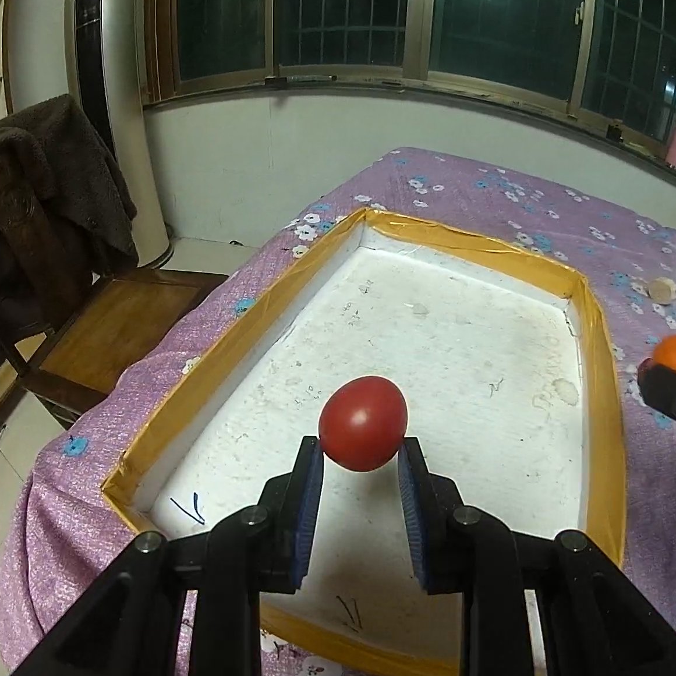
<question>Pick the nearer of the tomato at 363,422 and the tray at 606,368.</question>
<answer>the tomato</answer>
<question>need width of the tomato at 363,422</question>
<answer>2.6 centimetres</answer>
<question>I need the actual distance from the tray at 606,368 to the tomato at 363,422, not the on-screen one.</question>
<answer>18.7 centimetres</answer>
